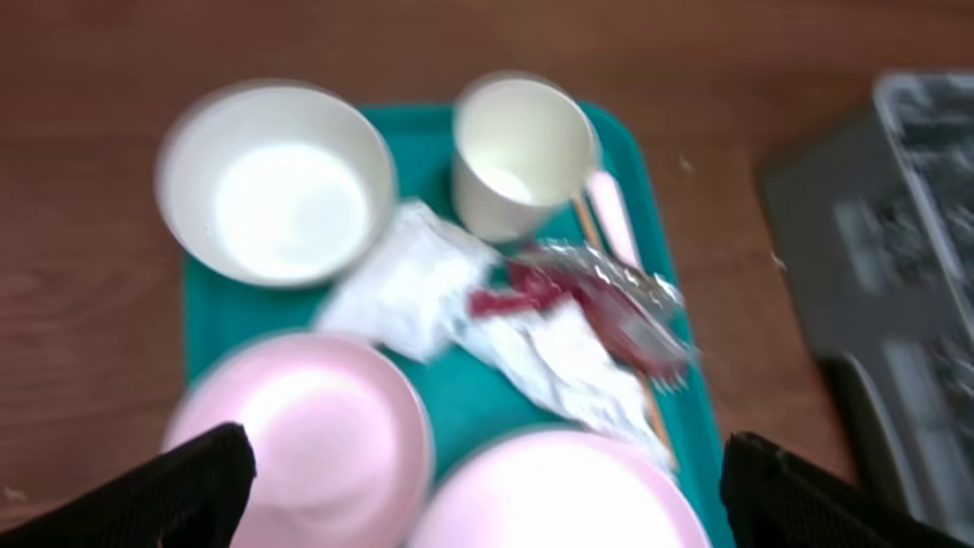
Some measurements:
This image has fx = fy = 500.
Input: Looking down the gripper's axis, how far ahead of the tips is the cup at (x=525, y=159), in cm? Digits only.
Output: 24.5
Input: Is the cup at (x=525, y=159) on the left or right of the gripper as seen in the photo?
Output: right
